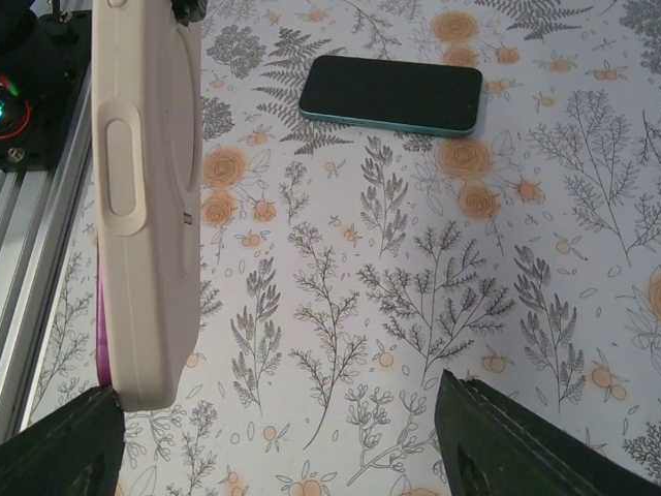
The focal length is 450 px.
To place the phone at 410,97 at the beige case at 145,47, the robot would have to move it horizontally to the left in the image.
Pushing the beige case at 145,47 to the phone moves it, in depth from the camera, farther
